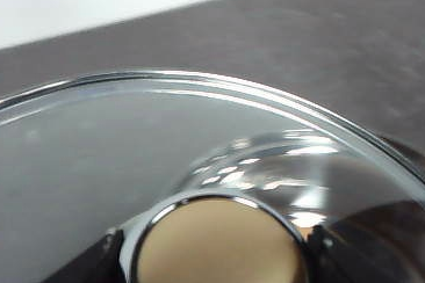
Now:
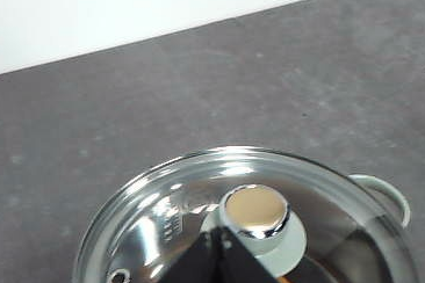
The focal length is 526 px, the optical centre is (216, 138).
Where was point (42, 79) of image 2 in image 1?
[113, 39]
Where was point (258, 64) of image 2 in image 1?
[336, 25]
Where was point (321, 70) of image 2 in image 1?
[406, 32]
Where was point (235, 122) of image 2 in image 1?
[309, 88]
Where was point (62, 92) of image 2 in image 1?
[132, 52]
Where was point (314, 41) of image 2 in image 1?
[399, 0]
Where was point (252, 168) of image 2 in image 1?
[331, 144]
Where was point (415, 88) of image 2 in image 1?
out of view
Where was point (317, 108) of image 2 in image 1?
[401, 75]
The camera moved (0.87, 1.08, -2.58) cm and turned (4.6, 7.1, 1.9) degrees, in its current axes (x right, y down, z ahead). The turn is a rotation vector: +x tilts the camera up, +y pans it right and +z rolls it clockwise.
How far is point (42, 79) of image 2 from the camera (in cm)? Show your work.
Same point in image 1: (113, 39)
Lens distortion: small
Without the rotation = (113, 39) rotated by (-4.6, -7.1, -1.9) degrees = (42, 84)
Shift in y = 84 - 79 = 5 px, too small to triangulate
Depth by eye ≈ 77.8 cm
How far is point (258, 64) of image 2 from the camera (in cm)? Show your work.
Same point in image 1: (336, 25)
Lens distortion: small
Without the rotation = (336, 25) rotated by (-4.6, -7.1, -1.9) degrees = (265, 68)
Shift in x = 265 - 258 = 7 px, too small to triangulate
Depth by eye ≈ 81.3 cm
